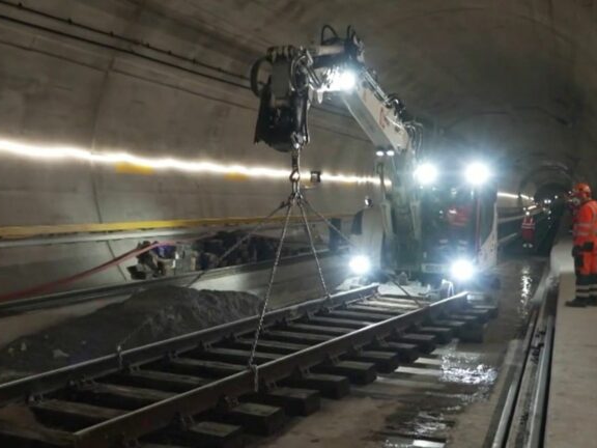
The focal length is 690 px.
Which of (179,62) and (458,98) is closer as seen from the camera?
(179,62)

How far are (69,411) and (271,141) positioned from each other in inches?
107

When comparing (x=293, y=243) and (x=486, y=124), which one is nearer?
(x=293, y=243)

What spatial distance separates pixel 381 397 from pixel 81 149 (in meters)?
6.22

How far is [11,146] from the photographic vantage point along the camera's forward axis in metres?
9.02

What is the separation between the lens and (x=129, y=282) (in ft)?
31.7

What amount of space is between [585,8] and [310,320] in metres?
6.25

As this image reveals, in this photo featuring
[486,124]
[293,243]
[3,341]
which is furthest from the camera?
[486,124]

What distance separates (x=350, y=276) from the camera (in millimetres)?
12394

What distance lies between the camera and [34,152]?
30.7 ft

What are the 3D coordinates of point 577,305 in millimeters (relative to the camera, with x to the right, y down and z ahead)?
(3966, 1156, 9893)

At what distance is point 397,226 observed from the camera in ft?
34.4

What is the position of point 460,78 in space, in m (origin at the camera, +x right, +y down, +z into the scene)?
(4.15, -3.73, 17.71)

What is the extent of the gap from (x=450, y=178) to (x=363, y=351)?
15.5 feet

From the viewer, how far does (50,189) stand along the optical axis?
9566 millimetres

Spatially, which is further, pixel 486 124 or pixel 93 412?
pixel 486 124

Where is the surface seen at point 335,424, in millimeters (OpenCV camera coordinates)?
(295, 1612, 5522)

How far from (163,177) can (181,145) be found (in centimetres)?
86

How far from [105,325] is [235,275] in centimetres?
367

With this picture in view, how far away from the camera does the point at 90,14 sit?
873 centimetres

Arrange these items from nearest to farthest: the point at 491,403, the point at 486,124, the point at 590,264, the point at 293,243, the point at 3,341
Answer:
the point at 491,403, the point at 3,341, the point at 590,264, the point at 293,243, the point at 486,124

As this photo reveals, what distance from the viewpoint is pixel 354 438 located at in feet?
17.2

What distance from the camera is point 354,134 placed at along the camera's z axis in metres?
20.0
